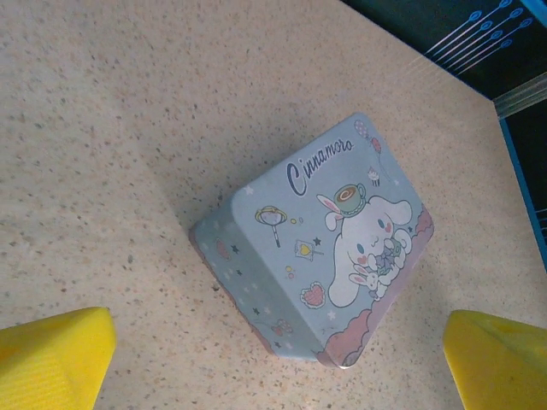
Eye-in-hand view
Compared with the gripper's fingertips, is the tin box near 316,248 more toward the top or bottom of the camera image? Top.
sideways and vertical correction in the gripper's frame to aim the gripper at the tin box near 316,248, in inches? 1.0 in right and 2.0 in down.
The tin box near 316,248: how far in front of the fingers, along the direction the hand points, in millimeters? 112 mm.
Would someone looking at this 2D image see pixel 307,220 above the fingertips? Yes.
